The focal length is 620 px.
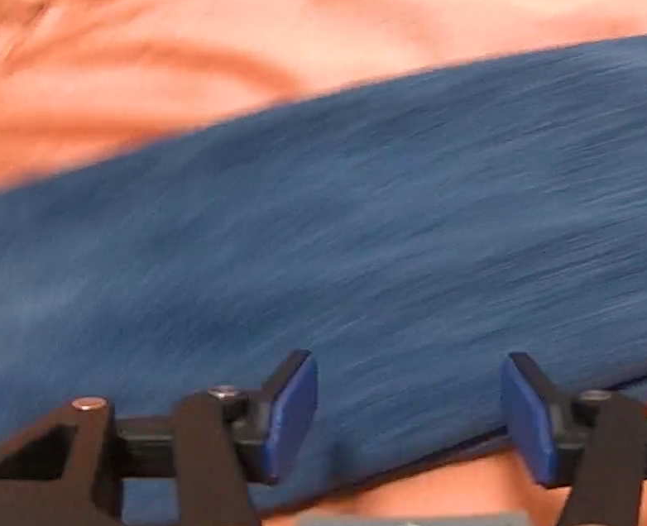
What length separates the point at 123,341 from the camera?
29.4 centimetres

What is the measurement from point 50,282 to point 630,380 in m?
0.323

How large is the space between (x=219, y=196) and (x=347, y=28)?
0.174 metres

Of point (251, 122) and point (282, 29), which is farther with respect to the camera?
point (282, 29)

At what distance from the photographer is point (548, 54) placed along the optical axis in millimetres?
299

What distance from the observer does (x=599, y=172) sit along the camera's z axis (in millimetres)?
252

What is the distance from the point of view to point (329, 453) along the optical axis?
0.205 meters

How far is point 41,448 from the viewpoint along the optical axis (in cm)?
8.3

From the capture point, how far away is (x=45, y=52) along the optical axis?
0.689m

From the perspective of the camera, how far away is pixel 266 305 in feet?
0.900

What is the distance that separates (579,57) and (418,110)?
9.2cm

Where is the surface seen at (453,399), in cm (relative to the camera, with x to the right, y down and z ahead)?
(4.4, 4.8, 20.6)

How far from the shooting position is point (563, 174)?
0.260 meters

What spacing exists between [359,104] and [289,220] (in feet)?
0.247

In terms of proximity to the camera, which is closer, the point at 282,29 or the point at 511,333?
the point at 511,333

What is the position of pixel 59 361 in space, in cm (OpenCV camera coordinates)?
(-14.0, 5.3, 30.2)

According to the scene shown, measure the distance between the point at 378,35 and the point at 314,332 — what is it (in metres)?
0.244

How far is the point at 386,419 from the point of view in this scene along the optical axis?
0.209 metres

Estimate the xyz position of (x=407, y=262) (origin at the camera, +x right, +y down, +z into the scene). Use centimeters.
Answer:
(3.6, 0.0, 26.3)

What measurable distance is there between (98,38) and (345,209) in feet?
1.555

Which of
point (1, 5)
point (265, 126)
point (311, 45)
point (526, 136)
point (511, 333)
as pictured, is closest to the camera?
point (511, 333)

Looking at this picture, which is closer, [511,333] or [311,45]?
[511,333]

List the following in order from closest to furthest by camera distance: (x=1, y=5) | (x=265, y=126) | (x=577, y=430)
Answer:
(x=577, y=430), (x=265, y=126), (x=1, y=5)
